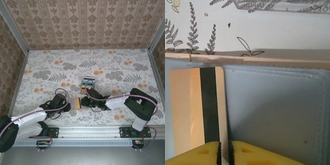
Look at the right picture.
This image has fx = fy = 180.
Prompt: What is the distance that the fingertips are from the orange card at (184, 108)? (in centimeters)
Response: 4.3 centimeters

